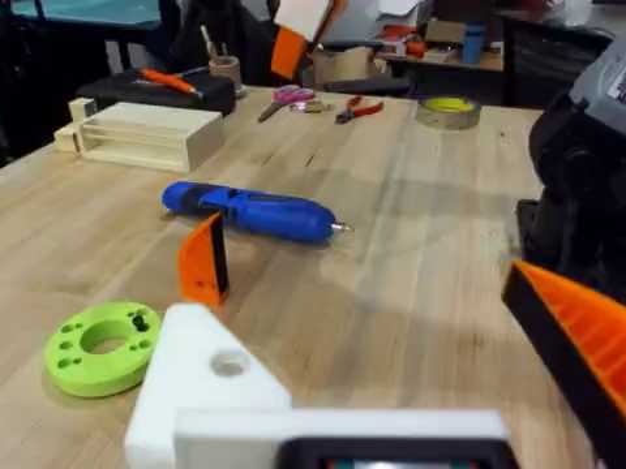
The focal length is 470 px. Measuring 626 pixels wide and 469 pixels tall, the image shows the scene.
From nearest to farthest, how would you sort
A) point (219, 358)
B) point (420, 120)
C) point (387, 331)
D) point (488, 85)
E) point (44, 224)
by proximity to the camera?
point (219, 358) → point (387, 331) → point (44, 224) → point (420, 120) → point (488, 85)

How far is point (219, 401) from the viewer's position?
12.0 centimetres

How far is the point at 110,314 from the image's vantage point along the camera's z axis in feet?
1.250

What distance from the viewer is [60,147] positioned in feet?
2.347

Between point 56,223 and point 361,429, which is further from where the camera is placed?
point 56,223

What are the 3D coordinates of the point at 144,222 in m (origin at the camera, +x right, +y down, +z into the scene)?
(-0.197, -0.014, 0.545)

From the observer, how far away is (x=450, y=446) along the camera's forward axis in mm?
99

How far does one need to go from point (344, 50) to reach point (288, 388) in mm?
1413

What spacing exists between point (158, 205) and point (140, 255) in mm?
108

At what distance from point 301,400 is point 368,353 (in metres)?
0.070

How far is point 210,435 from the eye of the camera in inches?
3.94

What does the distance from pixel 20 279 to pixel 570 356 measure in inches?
18.38

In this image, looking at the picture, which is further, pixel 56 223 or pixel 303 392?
pixel 56 223

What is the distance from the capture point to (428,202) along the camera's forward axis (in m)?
0.592

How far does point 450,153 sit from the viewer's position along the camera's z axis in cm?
72.2

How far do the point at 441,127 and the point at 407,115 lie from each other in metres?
0.079

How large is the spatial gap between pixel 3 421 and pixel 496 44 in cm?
227.0

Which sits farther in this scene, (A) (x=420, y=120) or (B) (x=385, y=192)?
(A) (x=420, y=120)

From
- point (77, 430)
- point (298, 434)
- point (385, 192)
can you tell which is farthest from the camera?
point (385, 192)

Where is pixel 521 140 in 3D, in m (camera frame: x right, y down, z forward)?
(0.327, -0.149, 0.769)

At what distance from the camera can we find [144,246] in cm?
50.3

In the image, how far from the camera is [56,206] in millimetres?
575

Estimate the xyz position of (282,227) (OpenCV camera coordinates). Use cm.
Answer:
(-3.2, -0.7, 49.3)
